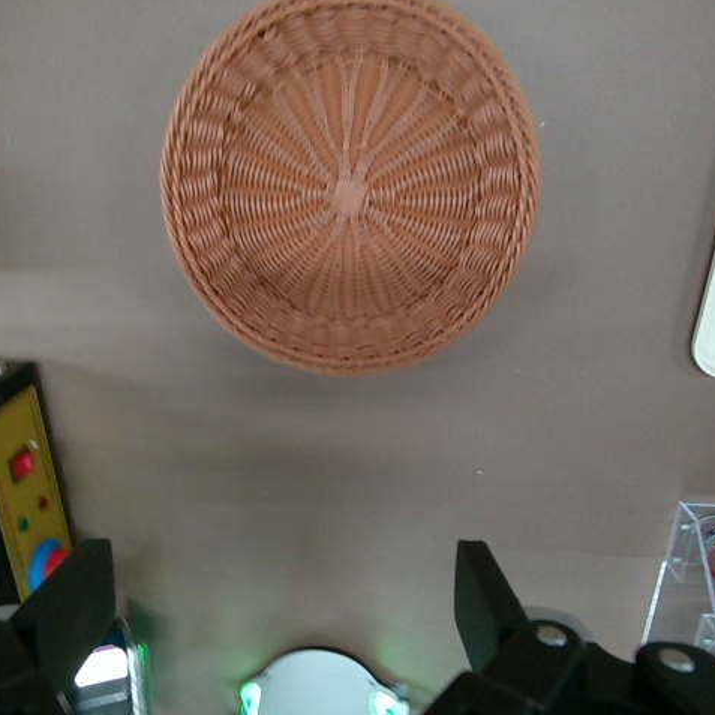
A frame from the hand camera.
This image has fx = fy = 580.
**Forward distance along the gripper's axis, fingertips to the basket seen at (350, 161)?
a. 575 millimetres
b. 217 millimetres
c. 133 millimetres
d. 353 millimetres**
d. 353 millimetres

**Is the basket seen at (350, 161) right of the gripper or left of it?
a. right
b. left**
a. right

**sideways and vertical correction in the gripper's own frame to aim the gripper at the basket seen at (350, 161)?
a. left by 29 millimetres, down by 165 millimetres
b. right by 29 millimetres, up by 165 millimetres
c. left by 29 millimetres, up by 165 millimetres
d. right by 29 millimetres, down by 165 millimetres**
b. right by 29 millimetres, up by 165 millimetres

